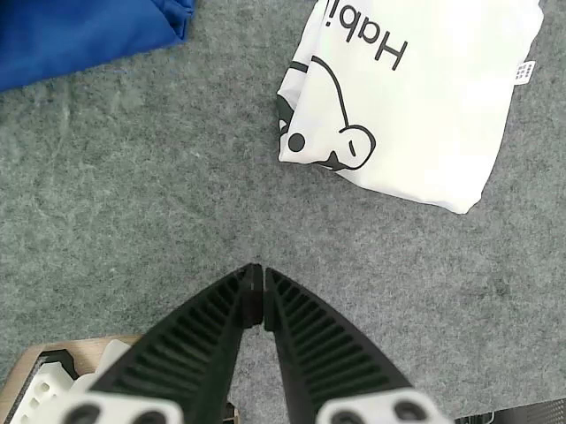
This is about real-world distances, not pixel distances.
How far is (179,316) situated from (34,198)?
176 millimetres

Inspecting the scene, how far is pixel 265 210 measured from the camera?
0.260 m

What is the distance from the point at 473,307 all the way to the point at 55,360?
11.42 inches

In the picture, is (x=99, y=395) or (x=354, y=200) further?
(x=354, y=200)

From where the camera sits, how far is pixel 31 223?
0.229 m

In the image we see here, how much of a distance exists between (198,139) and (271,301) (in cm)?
15.2

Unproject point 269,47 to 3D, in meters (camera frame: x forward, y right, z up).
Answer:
(0.248, -0.014, 0.103)

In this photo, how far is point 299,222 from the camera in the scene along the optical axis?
267 millimetres

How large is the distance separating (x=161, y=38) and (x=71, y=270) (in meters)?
0.145

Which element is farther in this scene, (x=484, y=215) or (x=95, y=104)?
(x=484, y=215)

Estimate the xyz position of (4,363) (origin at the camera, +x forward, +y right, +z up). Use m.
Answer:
(0.234, -0.169, -0.089)

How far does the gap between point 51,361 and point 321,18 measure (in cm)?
26.1

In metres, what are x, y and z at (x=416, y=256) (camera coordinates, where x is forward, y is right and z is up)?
(0.291, 0.092, -0.032)

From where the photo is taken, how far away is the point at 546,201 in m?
0.313

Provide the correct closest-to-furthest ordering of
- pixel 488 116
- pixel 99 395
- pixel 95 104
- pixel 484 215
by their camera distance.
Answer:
1. pixel 99 395
2. pixel 95 104
3. pixel 488 116
4. pixel 484 215

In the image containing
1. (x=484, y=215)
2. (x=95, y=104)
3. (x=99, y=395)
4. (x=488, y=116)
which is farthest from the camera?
(x=484, y=215)

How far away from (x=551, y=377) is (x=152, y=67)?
0.387m

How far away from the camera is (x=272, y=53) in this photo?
249mm

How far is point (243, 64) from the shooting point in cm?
24.6

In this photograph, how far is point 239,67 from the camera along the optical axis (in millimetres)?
246

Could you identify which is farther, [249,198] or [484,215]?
[484,215]

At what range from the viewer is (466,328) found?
1.011 feet

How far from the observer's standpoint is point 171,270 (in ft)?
0.821
